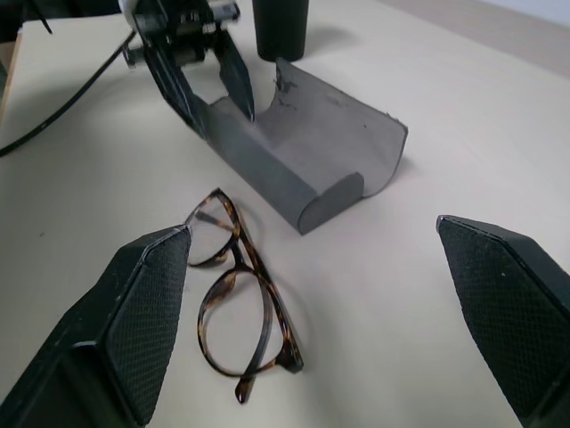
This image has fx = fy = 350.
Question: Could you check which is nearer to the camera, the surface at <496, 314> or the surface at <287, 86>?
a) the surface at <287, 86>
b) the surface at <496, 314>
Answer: b

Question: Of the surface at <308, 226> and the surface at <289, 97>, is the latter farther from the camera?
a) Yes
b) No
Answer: a

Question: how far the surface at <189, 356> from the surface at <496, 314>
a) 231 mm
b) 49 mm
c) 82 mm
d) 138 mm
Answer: d

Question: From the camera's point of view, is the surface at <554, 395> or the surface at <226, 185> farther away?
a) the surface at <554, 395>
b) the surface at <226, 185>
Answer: b

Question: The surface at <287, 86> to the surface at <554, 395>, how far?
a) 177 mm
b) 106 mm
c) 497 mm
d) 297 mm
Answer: d

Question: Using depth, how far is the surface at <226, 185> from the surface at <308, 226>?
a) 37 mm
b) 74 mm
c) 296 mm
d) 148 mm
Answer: b

